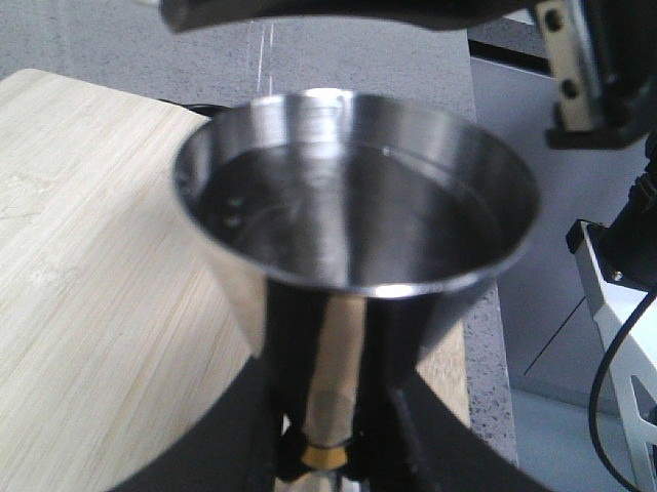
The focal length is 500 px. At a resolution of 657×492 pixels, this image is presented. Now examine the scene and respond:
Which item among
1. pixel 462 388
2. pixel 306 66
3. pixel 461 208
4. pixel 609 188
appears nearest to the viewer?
pixel 461 208

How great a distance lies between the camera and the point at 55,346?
0.600 feet

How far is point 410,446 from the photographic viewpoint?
0.07 metres

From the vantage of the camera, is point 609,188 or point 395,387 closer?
point 395,387

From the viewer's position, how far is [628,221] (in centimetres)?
44.7

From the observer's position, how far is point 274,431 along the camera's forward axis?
0.07 m

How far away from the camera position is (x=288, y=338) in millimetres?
61

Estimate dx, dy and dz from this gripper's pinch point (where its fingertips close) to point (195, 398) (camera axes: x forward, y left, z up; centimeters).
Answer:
(6.1, 4.6, -2.7)

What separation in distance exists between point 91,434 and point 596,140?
0.17 m

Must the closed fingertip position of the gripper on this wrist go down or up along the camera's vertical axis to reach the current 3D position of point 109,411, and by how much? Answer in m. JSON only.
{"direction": "down", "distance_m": 0.029}

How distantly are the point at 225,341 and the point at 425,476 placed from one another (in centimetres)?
14.4

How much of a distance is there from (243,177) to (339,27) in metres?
0.49

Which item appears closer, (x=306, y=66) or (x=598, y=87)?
(x=598, y=87)

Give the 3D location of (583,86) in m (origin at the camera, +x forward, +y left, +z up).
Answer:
(0.107, -0.053, 0.029)

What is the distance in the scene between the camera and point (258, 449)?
6.9 centimetres

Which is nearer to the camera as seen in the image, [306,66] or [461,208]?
[461,208]

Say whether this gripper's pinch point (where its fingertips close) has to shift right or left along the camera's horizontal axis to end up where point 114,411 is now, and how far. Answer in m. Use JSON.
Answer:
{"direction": "left", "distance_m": 0.071}

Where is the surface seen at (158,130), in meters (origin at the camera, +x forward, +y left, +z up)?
(0.297, 0.100, 0.055)

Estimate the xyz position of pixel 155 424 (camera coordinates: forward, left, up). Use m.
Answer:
(0.169, 0.057, -0.066)

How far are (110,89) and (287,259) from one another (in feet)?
0.91

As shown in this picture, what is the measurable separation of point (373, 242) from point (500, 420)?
0.16m

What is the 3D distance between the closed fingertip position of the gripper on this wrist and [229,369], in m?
0.08

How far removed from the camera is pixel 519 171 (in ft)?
0.26

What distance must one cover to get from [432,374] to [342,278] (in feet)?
0.41

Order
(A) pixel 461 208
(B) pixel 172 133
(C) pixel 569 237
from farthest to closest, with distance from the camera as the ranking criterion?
(C) pixel 569 237
(B) pixel 172 133
(A) pixel 461 208

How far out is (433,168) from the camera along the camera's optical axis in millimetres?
89

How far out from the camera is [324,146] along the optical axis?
0.294 ft
